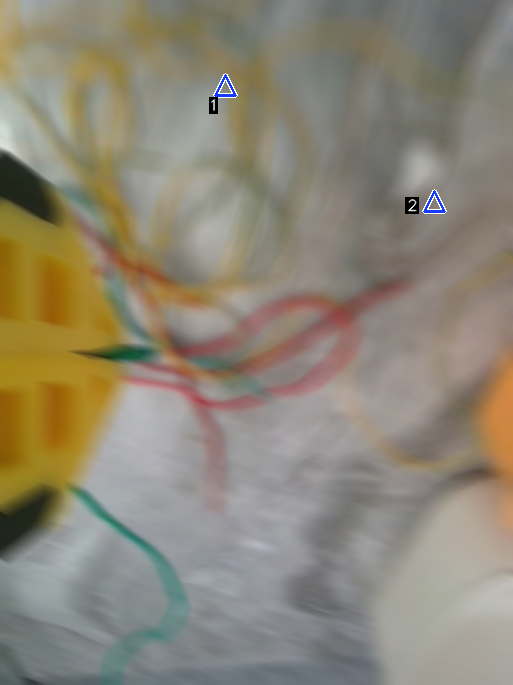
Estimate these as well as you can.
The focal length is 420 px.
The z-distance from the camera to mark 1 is 15.5 centimetres.
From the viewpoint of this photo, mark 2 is 18.7 centimetres away.
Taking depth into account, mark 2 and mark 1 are 10.3 centimetres apart.
